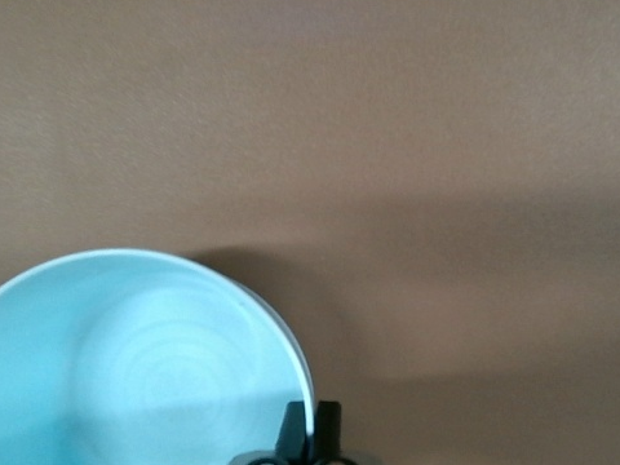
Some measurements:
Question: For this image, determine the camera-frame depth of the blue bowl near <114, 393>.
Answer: ~184 millimetres

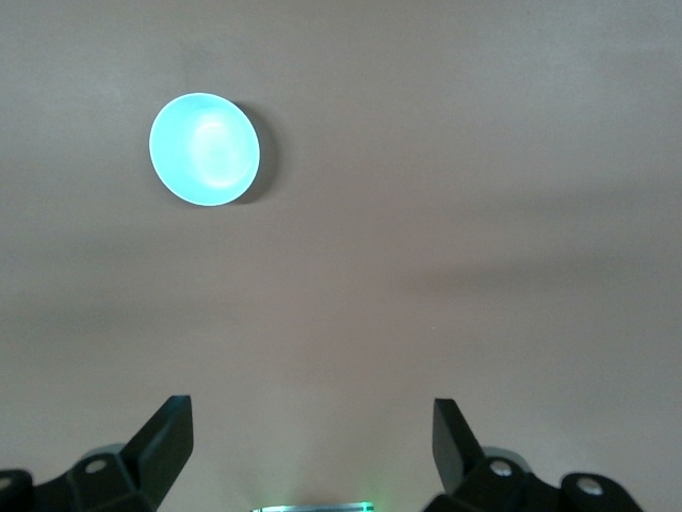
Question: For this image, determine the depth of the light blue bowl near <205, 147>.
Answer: ~484 millimetres

